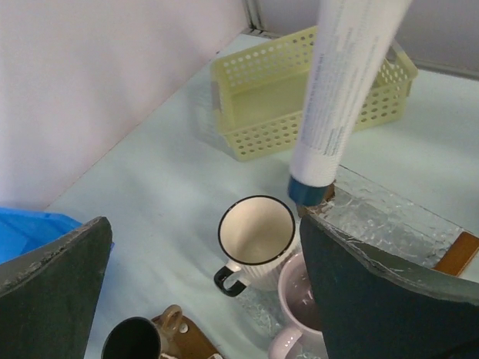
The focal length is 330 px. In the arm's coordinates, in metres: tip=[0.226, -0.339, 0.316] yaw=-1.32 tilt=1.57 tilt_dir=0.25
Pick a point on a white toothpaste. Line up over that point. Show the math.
White toothpaste: pixel (360, 20)
Going straight down, the gripper lands at: (283, 347)
Error right in the image: about 0.089 m
Error up in the image: about 0.078 m
Image right, in the arm's axes = (cos(yaw), sin(yaw)) = (cos(-1.32), sin(-1.32)) = (0.248, -0.969)
Image up, in the arm's axes = (-sin(yaw), cos(yaw)) = (0.969, 0.248)
Move = error right * image right + error up * image up = 0.089 * (0.248, -0.969) + 0.078 * (0.969, 0.248) = (0.098, -0.067) m
Target = tip + move = (0.226, -0.339) + (0.098, -0.067) = (0.324, -0.406) m
Distance to move = sqrt(0.098^2 + (-0.067)^2) = 0.119 m
Lined up already (within 0.02 m)? 0.119 >= 0.02, so no
